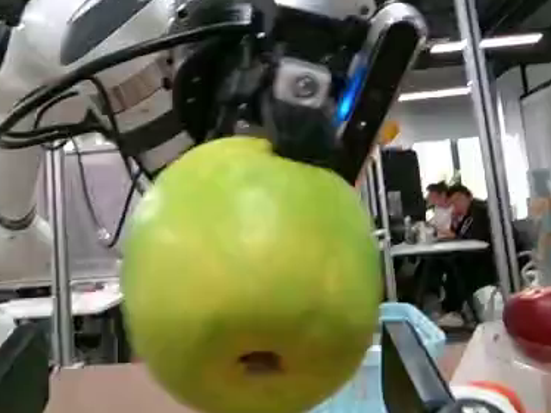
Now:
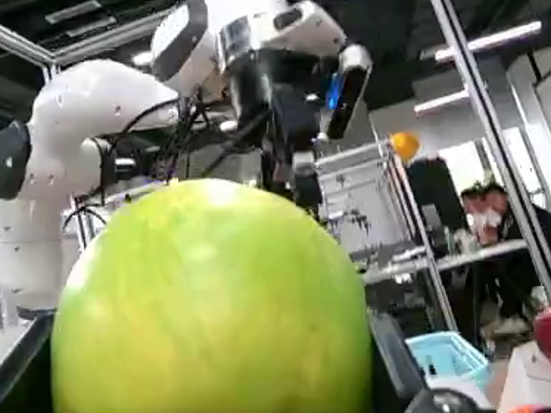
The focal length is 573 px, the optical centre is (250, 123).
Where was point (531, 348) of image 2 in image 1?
[494, 328]
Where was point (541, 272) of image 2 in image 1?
[502, 270]
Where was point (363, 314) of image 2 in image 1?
moved
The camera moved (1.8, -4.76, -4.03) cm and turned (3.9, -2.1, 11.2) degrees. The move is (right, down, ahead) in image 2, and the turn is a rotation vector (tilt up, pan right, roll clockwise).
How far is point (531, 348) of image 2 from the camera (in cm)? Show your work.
In image 1: (494, 328)
Lens distortion: small
Without the rotation = (494, 328) rotated by (-3.9, 2.1, -11.2) degrees = (566, 321)
Disparity in x = 566 - 531 = 35 px
Pixels from centre = 566 - 250 = 316 px
Depth = (focal length * move right - pixels from centre * move ahead) / disparity = (573 * 1.8 - 316 * (-4.03)) / 35 = (1031.4 - (-1273.48)) / 35 = 2304.88 / 35 = 65.9 cm
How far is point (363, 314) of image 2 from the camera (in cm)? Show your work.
In image 1: it moved, so can't triangulate
Depth by eye: about 13.1 cm
